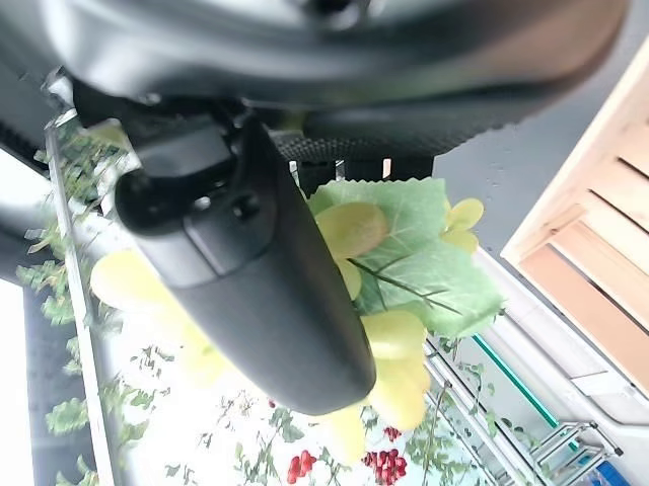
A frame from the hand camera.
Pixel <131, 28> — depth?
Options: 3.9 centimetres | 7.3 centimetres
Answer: 3.9 centimetres
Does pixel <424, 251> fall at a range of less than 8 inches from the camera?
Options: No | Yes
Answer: Yes
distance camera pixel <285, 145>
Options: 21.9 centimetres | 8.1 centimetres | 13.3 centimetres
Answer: 8.1 centimetres
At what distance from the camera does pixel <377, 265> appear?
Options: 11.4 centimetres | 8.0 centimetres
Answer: 11.4 centimetres
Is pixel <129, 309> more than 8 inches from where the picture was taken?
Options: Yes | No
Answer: No
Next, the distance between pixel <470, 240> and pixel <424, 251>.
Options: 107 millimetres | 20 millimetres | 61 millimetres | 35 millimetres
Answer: 20 millimetres
